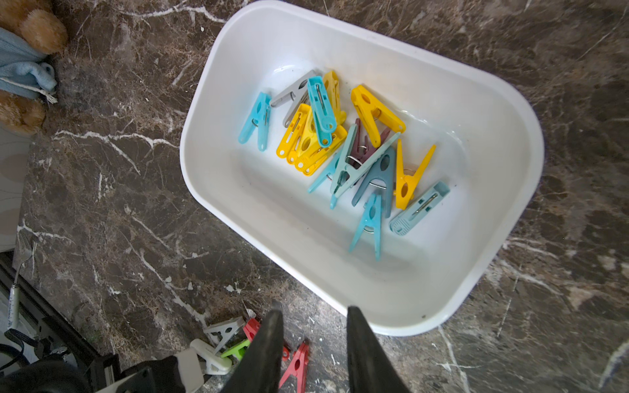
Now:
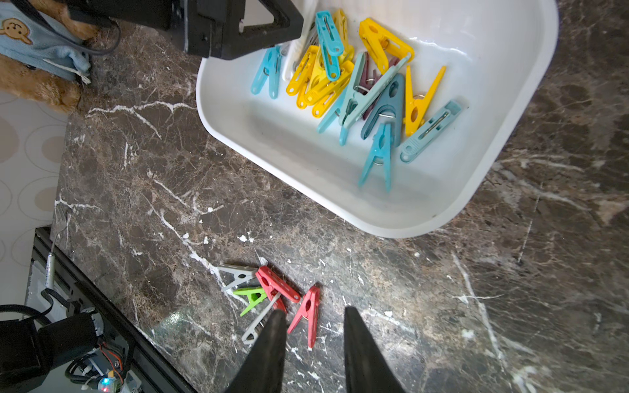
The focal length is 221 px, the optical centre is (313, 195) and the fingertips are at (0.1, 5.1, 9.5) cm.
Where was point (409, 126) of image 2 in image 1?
[399, 200]
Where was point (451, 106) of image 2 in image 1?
[440, 187]
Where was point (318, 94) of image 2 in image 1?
[309, 160]
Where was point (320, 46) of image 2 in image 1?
[312, 111]
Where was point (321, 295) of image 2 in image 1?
[310, 352]
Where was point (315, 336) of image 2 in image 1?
[304, 391]
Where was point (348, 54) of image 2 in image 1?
[340, 120]
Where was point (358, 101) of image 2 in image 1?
[350, 173]
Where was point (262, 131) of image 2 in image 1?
[250, 182]
